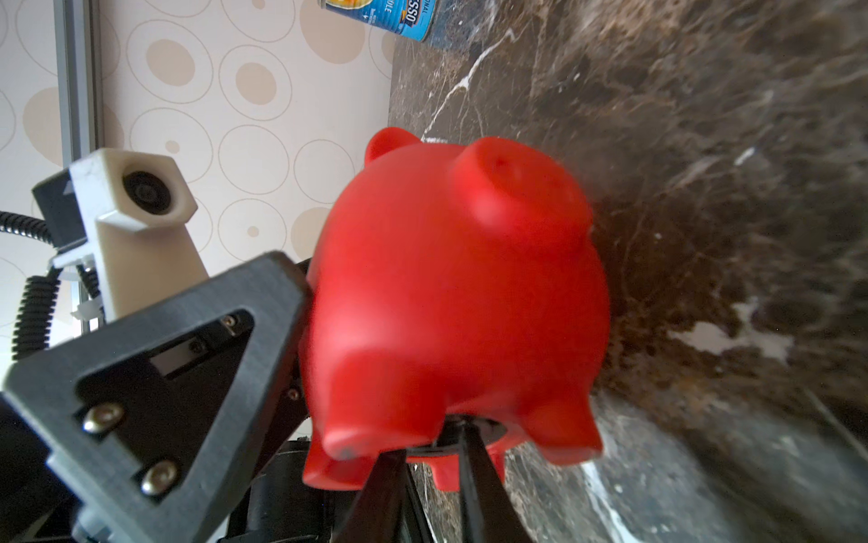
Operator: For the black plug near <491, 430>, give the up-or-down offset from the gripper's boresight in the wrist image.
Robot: up: 0.3 inches
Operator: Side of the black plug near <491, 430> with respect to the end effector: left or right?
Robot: right
